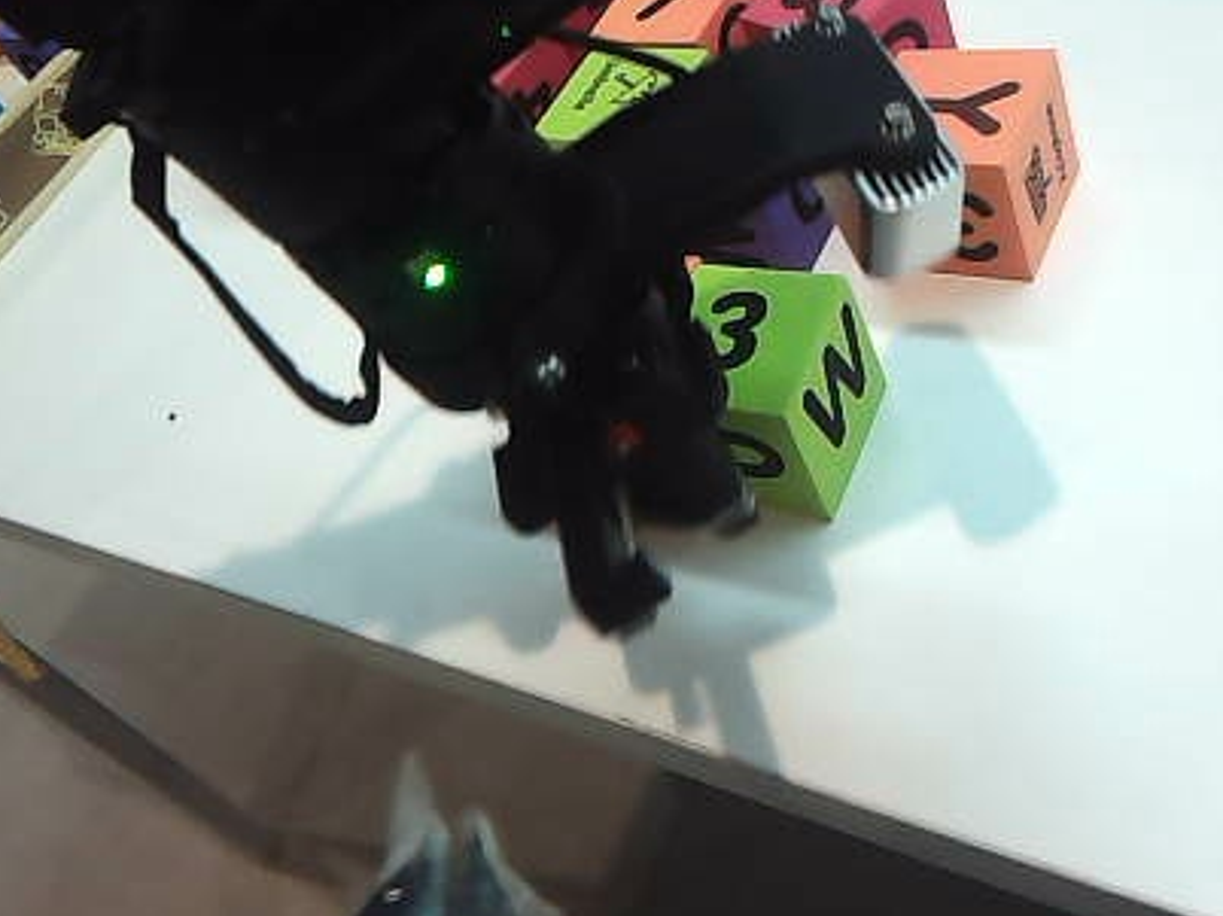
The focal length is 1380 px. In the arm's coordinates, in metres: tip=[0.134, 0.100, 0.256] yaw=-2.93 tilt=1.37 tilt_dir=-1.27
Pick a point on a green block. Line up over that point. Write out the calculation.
Green block: pixel (792, 339)
Where the gripper would land: below the image
Gap right in the image ≈ -0.011 m
Gap up in the image ≈ 0.230 m
Image right, in the arm's axes = (cos(yaw), sin(yaw)) = (cos(-2.93), sin(-2.93)) = (-0.978, -0.210)
Image up, in the arm's axes = (-sin(yaw), cos(yaw)) = (0.210, -0.978)
Move = gap right · image right + gap up · image up = -0.011 · (-0.978, -0.210) + 0.230 · (0.210, -0.978) = (0.059, -0.223) m
Goal = tip + move = (0.134, 0.100) + (0.059, -0.223) = (0.193, -0.123) m
Length of the move = √(0.059² + (-0.223)²) = 0.231 m
Lined up before the move (within 0.02 m)? 0.231 ≥ 0.02, so no
